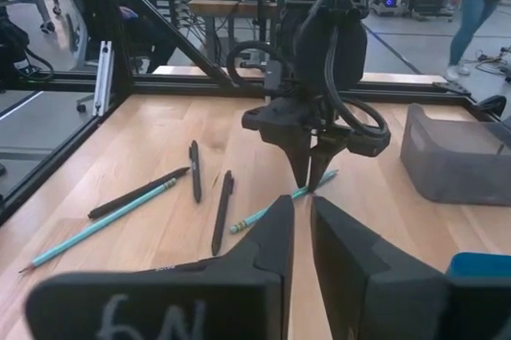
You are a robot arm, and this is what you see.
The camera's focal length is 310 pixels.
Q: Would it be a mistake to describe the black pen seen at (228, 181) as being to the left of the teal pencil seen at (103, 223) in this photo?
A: yes
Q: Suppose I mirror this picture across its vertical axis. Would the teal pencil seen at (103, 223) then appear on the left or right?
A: right
